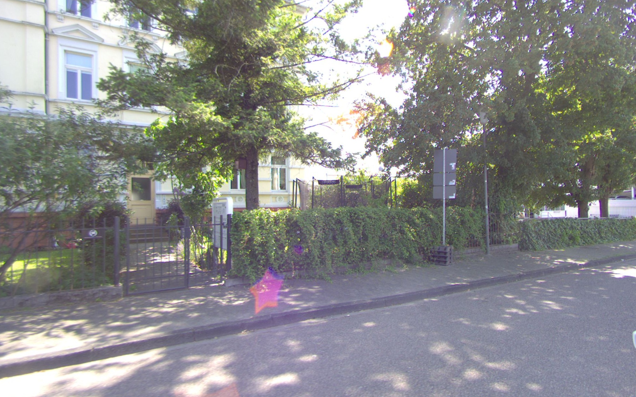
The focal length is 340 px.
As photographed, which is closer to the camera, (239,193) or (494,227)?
(494,227)

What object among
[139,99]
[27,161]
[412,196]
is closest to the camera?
[27,161]

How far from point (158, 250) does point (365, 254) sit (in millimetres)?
8131

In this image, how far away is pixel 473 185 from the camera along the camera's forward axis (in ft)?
37.1

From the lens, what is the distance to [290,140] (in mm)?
6505

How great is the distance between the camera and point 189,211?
9.57 m

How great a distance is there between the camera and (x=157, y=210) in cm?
1640

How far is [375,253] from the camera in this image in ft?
29.9

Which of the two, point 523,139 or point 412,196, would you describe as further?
point 412,196

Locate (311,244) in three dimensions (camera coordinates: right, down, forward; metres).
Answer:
(-0.14, 0.95, 7.29)

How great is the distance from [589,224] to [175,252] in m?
16.3

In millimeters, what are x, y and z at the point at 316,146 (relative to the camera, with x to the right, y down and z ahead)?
(-24, -977, 6590)

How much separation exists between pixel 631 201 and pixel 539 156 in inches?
2425

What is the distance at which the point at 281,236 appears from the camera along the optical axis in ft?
22.2

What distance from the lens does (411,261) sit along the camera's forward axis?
345 inches

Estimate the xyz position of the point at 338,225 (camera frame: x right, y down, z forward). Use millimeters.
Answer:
(465, 607, 7745)

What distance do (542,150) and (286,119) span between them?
30.1ft

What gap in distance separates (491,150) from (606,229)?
754cm

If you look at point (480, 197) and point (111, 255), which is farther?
point (480, 197)

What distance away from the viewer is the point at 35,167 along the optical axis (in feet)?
18.1

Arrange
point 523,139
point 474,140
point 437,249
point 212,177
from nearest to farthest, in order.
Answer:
point 437,249, point 523,139, point 474,140, point 212,177

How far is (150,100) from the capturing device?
5.74 meters

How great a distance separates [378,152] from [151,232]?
10.7 metres
